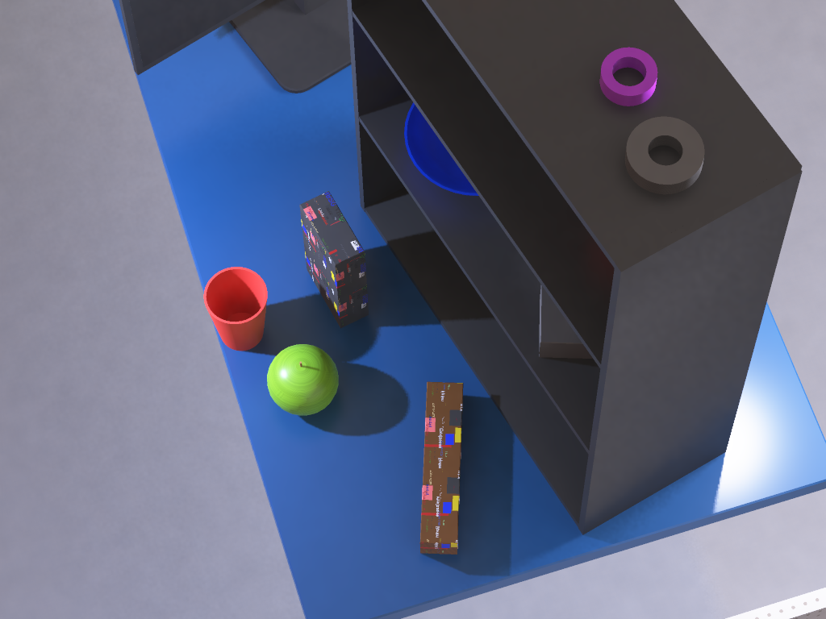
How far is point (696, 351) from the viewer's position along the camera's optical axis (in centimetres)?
251.4

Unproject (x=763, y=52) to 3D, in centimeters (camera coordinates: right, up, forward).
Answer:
(60.0, 44.0, 418.4)

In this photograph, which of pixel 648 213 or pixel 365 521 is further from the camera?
pixel 365 521

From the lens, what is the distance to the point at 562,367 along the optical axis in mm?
2664

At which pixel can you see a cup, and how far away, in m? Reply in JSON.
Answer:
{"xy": [237, 306], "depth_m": 2.940}

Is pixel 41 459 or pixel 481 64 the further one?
pixel 41 459

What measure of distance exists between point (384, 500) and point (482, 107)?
1.762 feet

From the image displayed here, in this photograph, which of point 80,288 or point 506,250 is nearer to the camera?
point 506,250

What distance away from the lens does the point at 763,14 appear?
4.217 m

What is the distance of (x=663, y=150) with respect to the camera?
227.0cm

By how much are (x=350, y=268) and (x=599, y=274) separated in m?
0.441

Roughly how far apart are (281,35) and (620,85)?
92.1cm

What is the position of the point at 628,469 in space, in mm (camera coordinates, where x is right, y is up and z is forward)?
(240, -178, 2716)

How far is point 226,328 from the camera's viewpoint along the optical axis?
2.861 m

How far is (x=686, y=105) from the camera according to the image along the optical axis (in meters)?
2.290

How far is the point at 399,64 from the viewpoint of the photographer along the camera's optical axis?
8.444ft

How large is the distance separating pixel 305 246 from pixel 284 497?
0.303m

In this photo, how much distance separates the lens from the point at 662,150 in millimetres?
2270
